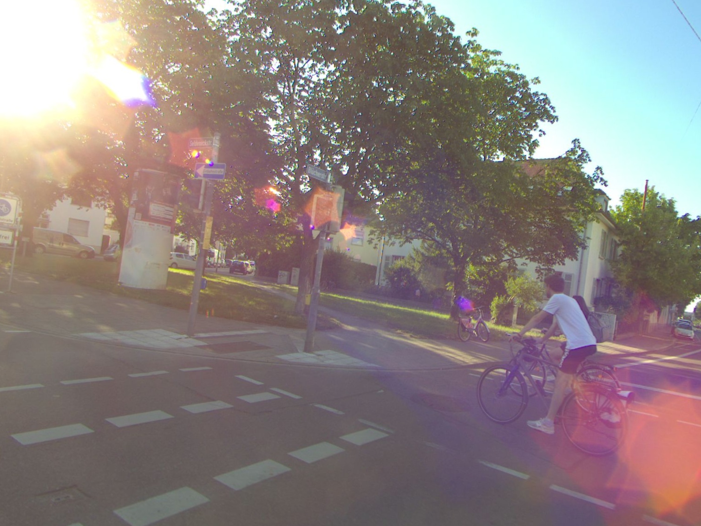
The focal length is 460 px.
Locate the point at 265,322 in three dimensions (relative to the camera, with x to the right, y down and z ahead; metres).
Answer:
(-2.15, 1.48, 11.85)

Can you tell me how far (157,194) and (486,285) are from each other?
67.6 ft

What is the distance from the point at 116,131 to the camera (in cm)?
1626

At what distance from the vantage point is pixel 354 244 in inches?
2101

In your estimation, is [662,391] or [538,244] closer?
[662,391]

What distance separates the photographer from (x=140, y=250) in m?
14.6

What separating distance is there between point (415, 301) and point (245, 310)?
2019 centimetres

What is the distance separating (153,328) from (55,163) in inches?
404

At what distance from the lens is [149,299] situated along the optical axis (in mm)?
14203

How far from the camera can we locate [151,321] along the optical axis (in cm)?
1032

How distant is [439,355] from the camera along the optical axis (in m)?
10.7

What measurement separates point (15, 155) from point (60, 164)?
1524mm

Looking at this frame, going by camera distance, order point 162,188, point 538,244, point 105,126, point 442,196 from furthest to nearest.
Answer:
1. point 538,244
2. point 105,126
3. point 162,188
4. point 442,196

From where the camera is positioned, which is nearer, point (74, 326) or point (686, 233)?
point (74, 326)

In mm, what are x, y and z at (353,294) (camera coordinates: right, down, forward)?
(273, 2423, 35977)

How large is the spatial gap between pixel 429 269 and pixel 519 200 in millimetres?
18646

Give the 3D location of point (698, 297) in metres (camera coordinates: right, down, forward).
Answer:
(32.20, 3.07, 39.98)

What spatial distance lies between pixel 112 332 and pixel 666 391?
11.6 m

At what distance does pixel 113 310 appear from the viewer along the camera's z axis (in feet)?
37.1

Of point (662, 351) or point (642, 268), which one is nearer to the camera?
point (662, 351)

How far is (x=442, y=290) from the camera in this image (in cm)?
3367

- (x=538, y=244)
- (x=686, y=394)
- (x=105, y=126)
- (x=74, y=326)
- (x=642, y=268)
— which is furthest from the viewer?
(x=642, y=268)

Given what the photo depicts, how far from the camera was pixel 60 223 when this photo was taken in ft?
149
